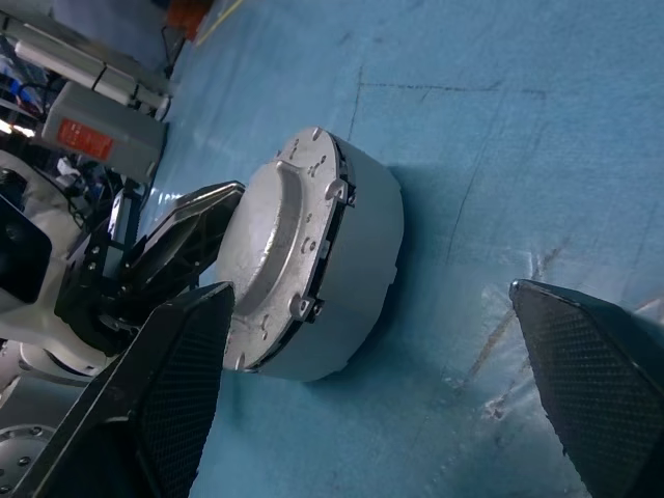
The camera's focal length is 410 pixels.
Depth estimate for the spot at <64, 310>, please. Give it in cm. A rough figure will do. Approximately 17 centimeters
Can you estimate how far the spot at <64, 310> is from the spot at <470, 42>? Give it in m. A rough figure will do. Approximately 0.20 meters
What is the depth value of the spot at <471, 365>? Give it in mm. Approximately 112 millimeters
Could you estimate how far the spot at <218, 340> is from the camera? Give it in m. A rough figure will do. Approximately 0.09 meters
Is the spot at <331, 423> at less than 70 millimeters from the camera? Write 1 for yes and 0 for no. 0
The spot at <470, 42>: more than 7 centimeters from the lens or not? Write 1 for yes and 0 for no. 1
